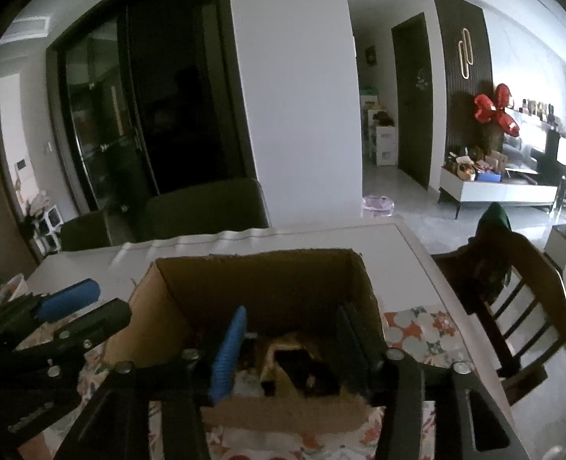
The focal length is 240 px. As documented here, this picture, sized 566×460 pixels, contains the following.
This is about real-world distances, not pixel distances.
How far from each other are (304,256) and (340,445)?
217 millimetres

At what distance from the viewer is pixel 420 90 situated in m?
2.07

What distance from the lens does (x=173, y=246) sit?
589 mm

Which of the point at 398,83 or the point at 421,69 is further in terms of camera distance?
the point at 398,83

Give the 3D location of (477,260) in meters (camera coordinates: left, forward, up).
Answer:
(-0.469, 0.431, -0.065)

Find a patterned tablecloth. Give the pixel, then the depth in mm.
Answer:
(420,332), 280 mm

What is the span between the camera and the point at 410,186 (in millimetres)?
2555

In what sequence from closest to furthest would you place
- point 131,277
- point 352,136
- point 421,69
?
1. point 131,277
2. point 352,136
3. point 421,69

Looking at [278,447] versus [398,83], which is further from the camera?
[398,83]

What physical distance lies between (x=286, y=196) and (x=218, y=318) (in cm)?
114.1

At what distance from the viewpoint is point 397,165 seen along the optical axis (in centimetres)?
315.3

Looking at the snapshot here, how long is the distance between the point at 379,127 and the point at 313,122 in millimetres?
2324

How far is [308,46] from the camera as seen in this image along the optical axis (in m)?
0.94

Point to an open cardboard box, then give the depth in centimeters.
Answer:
(263,275), 25.1 centimeters

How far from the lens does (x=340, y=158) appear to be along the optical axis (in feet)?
4.15

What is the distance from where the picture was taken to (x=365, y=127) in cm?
328.1

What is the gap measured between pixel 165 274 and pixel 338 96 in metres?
1.19

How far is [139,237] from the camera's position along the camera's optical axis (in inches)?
67.70

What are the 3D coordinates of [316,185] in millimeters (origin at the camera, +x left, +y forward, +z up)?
(-189, 1354, 259)
